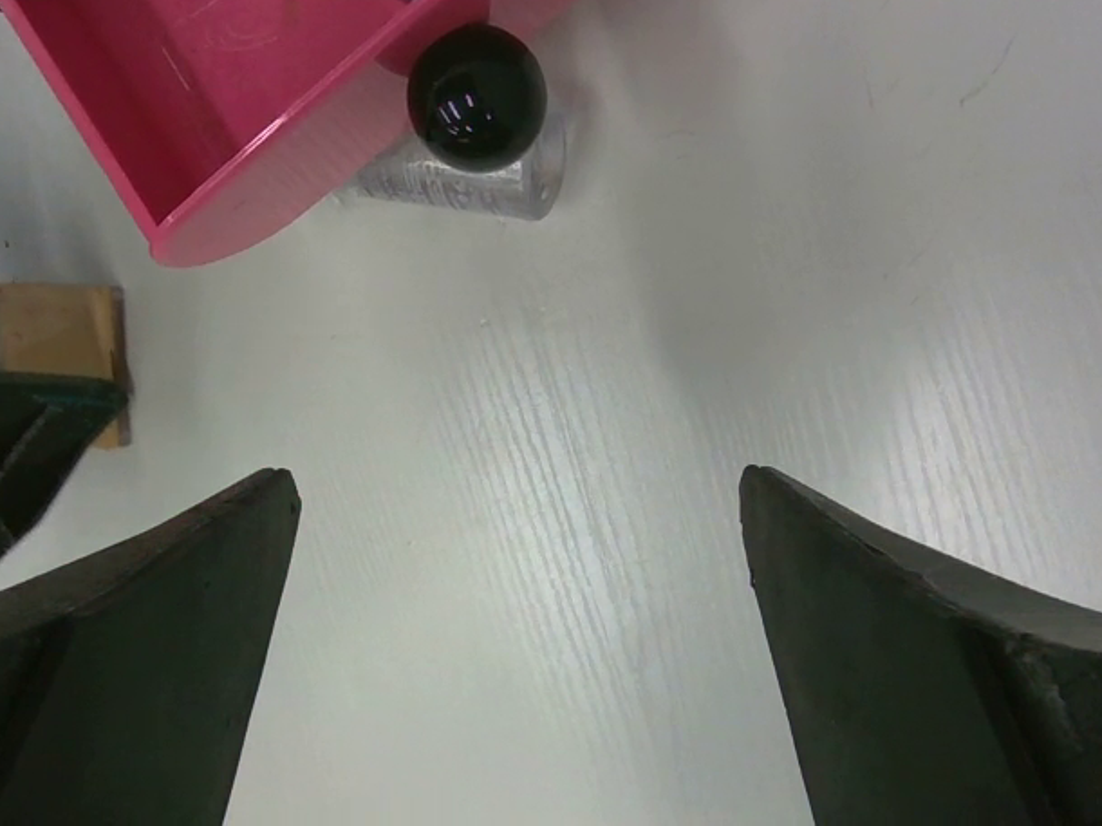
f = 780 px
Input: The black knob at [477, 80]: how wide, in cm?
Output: around 2.9 cm
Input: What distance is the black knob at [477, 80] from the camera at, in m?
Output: around 0.161 m
